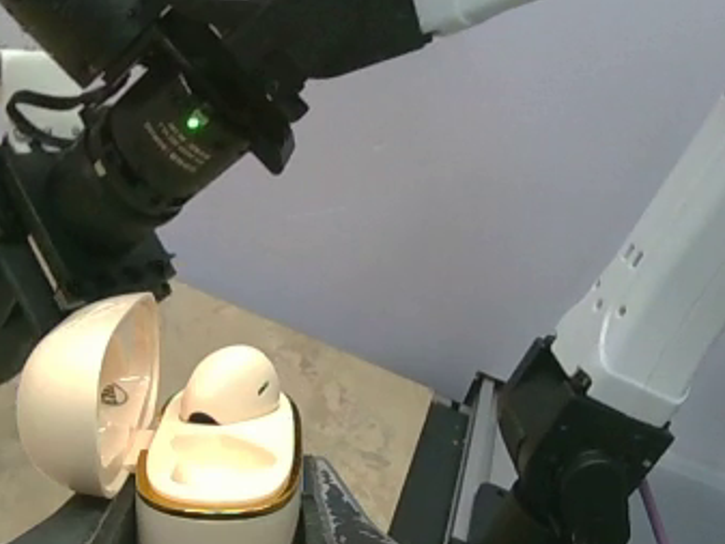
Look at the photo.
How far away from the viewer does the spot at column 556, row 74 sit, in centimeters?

It's roughly 70.1 centimeters from the lens.

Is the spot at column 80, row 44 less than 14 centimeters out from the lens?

Nope

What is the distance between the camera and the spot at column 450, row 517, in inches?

Looks like 22.5 inches.

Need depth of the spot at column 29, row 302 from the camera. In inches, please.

The camera is 15.2 inches from the spot at column 29, row 302.

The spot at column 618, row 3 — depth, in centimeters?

It's 68.0 centimeters away.

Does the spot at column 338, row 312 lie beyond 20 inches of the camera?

Yep

